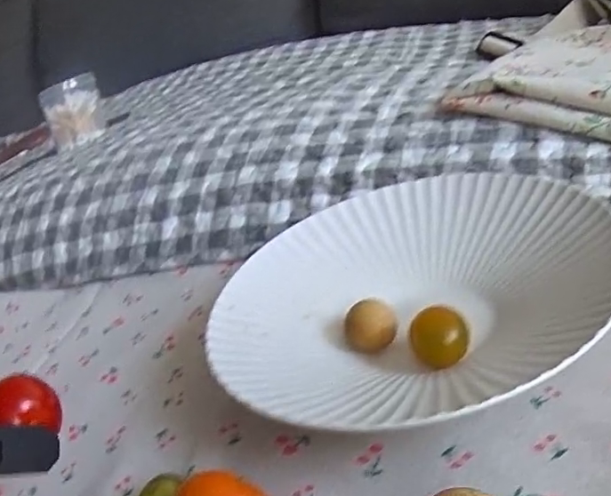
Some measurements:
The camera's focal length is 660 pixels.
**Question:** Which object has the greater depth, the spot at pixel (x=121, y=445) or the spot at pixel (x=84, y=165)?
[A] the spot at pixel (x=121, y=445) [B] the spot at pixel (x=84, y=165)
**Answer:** [B] the spot at pixel (x=84, y=165)

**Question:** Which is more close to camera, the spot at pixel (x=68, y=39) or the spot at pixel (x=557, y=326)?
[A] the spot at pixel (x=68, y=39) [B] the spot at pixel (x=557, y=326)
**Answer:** [B] the spot at pixel (x=557, y=326)

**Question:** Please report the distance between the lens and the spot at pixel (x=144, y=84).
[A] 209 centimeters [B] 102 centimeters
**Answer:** [B] 102 centimeters

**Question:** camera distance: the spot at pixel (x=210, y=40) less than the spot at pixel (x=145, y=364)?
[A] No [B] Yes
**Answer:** [A] No

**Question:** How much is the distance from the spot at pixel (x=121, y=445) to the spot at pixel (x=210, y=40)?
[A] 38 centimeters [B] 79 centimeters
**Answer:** [B] 79 centimeters

